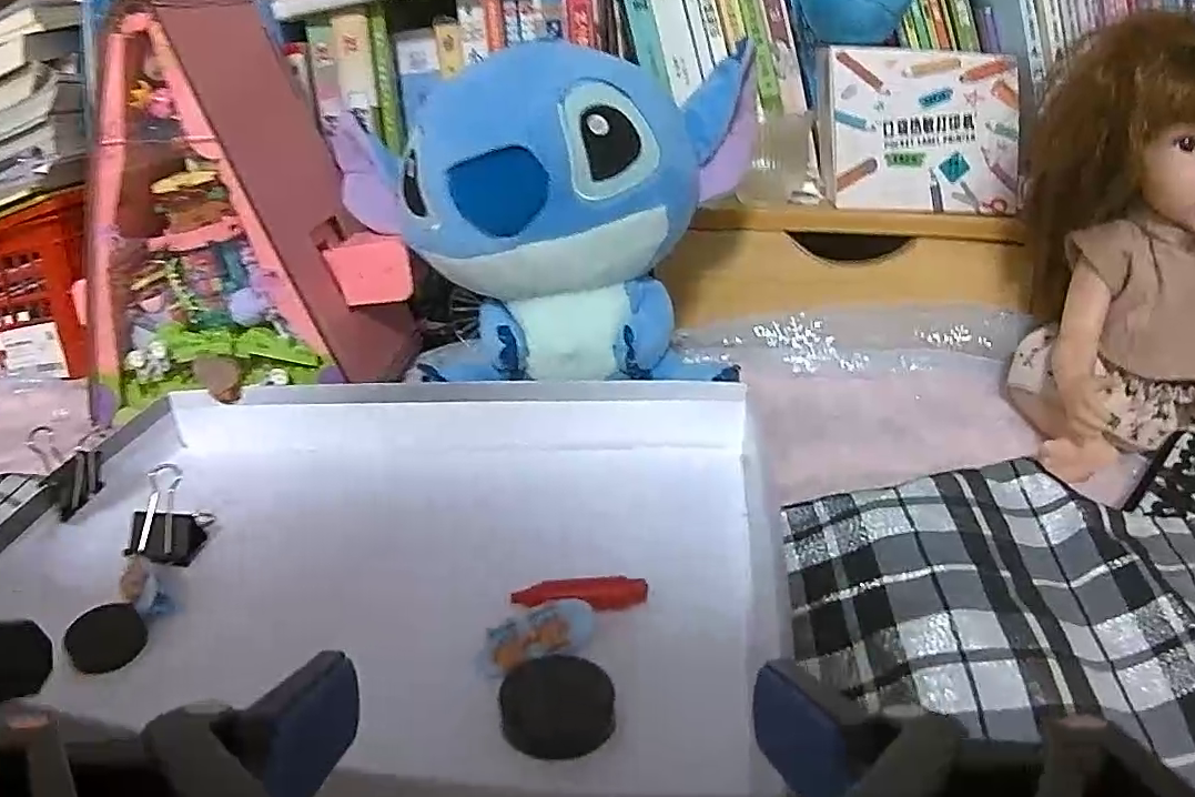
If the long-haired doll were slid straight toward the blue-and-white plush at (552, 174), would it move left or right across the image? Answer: left
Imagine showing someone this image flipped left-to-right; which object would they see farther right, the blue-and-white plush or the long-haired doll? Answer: the blue-and-white plush
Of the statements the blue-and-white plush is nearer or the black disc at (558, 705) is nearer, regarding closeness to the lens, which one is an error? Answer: the blue-and-white plush is nearer
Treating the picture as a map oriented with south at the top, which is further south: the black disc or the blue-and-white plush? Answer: the blue-and-white plush
